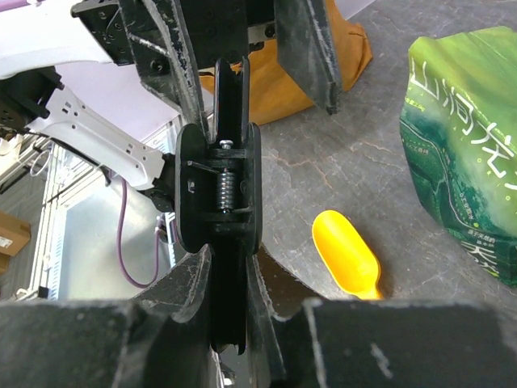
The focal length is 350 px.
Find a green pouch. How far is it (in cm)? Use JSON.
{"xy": [495, 177], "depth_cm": 29.3}
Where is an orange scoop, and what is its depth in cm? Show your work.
Location: (350, 260)
Edges: (329, 270), (366, 246)
Span in pixels = sqrt((366 - 329)^2 + (270 - 246)^2) = 44 px
Actual span ≈ 5.8 cm
Distance from the camera = focal length * actual span / span in pixels = 350 * 5.8 / 44 = 46.1 cm
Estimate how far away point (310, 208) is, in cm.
56.7
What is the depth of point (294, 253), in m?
0.545
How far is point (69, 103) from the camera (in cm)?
47.3
